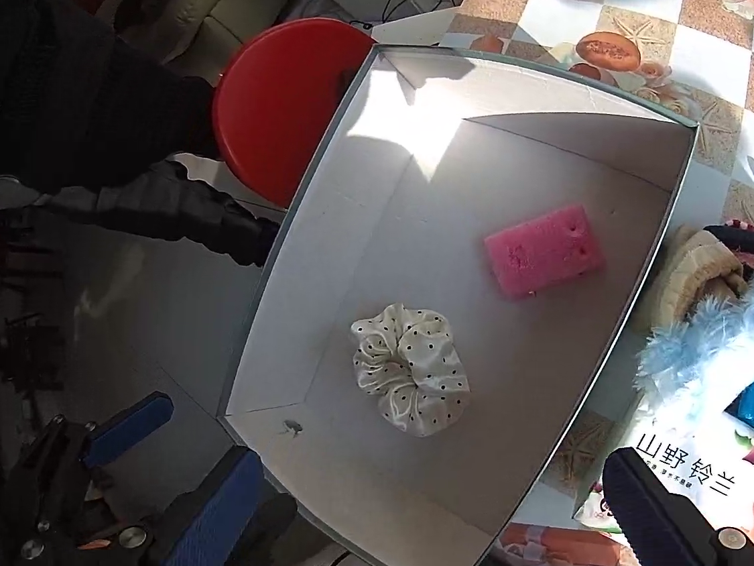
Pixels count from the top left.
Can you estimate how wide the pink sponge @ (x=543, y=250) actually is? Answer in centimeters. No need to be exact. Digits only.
5
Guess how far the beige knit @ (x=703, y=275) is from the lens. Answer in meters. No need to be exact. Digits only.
0.18
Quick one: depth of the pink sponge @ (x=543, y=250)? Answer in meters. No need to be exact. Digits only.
0.25
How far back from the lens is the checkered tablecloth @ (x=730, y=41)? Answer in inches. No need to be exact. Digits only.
8
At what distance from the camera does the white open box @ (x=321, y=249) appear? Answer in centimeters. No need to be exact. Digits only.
28
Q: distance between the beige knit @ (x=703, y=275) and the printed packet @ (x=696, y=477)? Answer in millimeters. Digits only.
104
